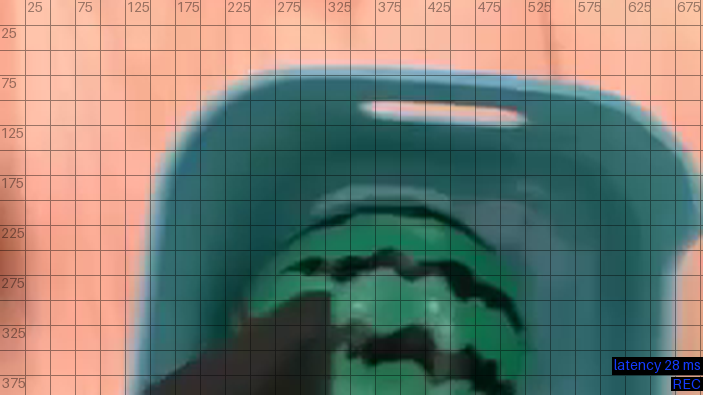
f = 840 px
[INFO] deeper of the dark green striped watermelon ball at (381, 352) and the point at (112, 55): The point at (112, 55).
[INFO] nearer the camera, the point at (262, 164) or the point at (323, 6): The point at (262, 164).
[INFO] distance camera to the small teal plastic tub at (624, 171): 17 cm.
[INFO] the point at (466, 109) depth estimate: 18 cm.
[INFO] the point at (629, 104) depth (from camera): 15 cm.
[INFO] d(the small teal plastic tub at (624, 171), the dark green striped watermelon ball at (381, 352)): 6 cm.
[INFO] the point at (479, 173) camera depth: 20 cm.
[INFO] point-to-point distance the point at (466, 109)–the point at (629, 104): 4 cm.
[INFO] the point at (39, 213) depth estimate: 23 cm.
